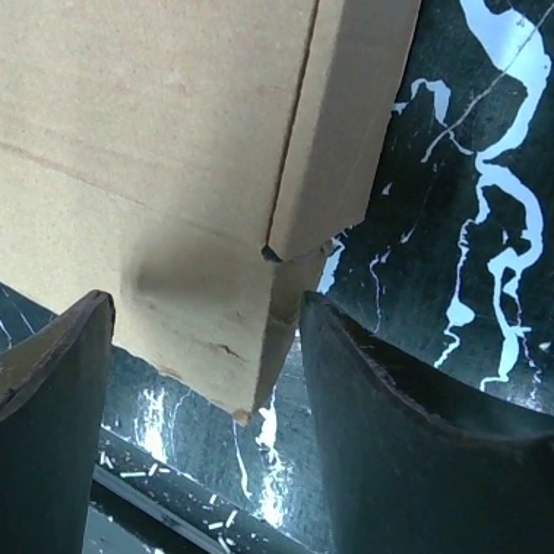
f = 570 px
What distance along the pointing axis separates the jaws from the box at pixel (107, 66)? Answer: 0.042 metres
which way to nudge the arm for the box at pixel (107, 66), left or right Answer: left
